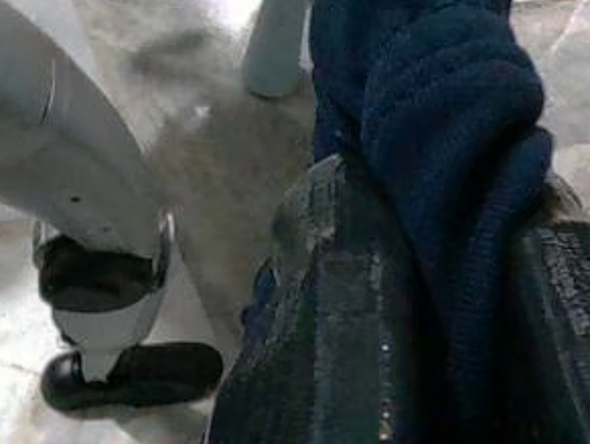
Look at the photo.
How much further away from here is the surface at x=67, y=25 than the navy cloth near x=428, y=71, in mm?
1137 mm
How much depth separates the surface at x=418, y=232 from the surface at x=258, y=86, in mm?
1093 mm
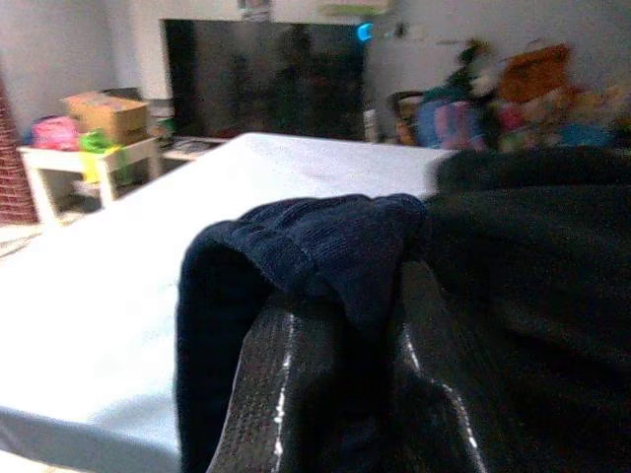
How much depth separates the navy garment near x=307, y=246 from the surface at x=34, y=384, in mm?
189 mm
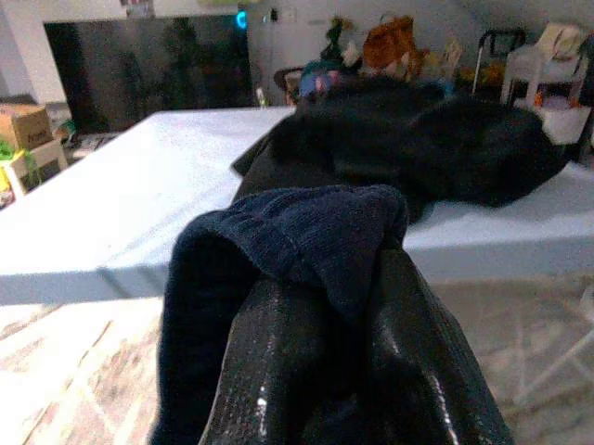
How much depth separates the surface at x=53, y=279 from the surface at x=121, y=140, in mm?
444 mm
